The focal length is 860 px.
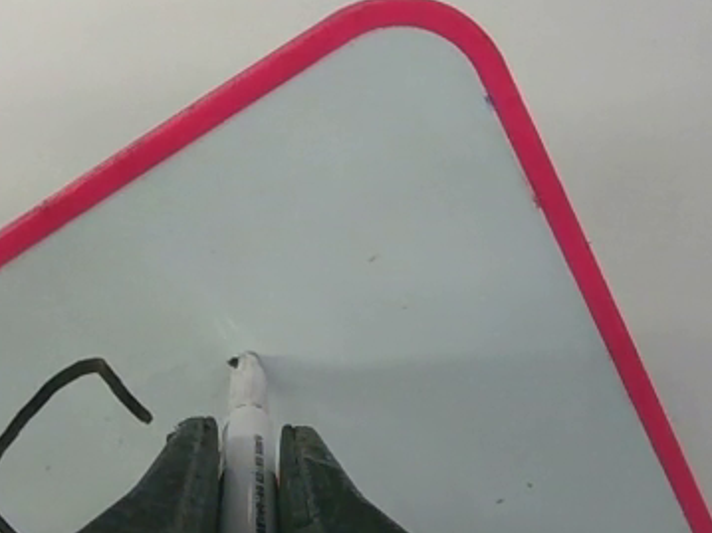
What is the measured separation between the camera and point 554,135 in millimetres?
406

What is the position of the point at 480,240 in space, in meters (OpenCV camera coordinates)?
(0.027, -0.005, 0.196)

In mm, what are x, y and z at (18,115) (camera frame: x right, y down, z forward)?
(-186, -83, 464)

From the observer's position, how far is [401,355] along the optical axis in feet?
0.666

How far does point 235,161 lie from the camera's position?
0.588ft

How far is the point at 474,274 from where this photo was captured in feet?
0.654

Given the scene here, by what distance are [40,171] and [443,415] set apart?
0.313 m

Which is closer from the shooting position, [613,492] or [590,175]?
[613,492]

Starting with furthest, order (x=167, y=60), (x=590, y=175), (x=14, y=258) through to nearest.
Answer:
(x=167, y=60) > (x=590, y=175) > (x=14, y=258)

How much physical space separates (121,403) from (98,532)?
99mm

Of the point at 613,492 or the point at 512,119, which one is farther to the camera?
the point at 613,492

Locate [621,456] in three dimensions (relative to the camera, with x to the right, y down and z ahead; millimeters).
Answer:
(69, 51, 231)

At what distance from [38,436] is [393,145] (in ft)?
0.328

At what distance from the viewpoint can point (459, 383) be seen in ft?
0.688

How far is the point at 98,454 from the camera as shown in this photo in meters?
0.188

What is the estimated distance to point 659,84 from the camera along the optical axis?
0.407 metres

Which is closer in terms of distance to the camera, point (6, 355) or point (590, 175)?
point (6, 355)

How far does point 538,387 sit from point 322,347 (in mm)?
57

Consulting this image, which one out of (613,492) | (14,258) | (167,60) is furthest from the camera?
(167,60)

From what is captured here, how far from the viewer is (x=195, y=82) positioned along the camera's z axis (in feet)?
1.481

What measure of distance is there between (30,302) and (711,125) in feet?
1.046

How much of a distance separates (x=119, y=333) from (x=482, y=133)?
8.8cm

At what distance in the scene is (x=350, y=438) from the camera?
20.8 centimetres
